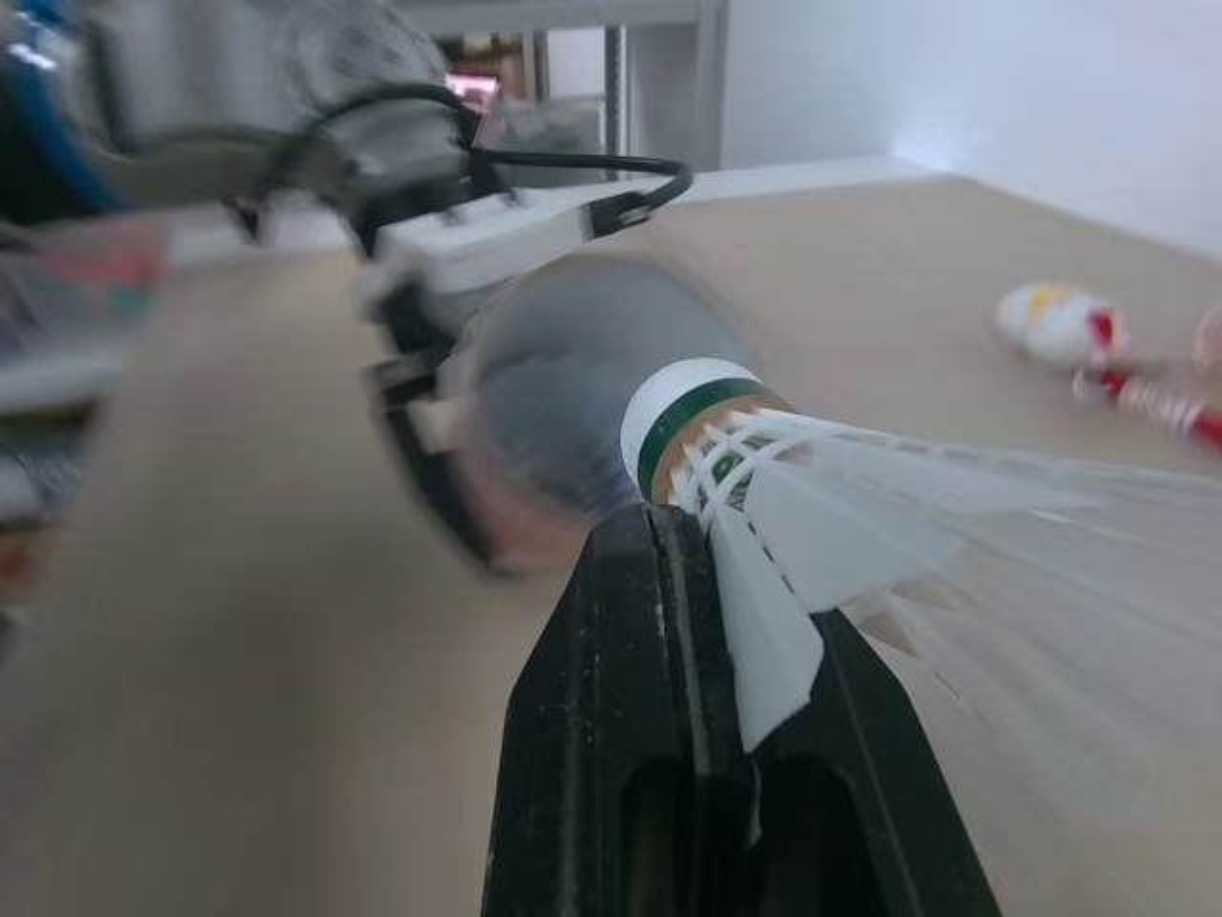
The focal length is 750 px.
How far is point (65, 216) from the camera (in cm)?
27.3
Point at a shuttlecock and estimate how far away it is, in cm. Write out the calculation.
Location: (1062, 325)
Edges: (997, 308), (1125, 345)
Size in pixels = √((1125 - 997)² + (345 - 308)²) = 133 px
Actual size ≈ 6.9 cm
Distance = focal length × actual size / size in pixels = 750 × 6.9 / 133 = 38.9 cm
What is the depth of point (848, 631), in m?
0.067
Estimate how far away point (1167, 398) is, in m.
0.373
